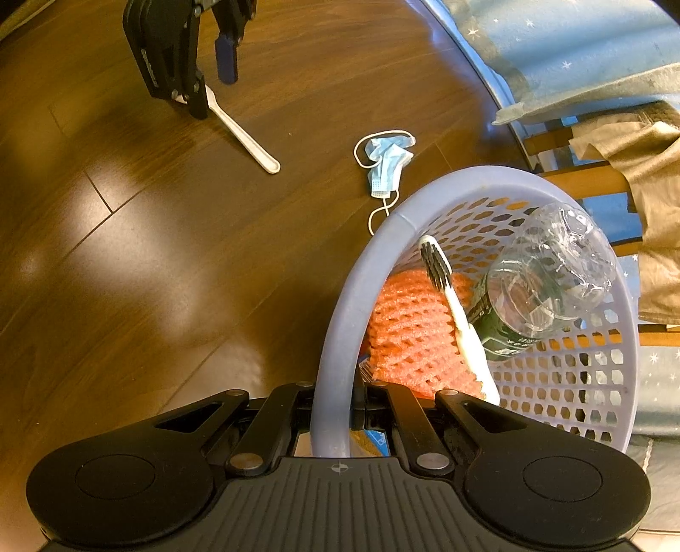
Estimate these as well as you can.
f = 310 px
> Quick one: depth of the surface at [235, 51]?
19.3 centimeters
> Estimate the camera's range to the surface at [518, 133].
65.7 centimeters
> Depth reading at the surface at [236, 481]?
5.1 centimeters
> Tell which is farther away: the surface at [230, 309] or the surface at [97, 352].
the surface at [230, 309]
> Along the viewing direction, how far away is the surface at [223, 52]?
19.0 centimeters
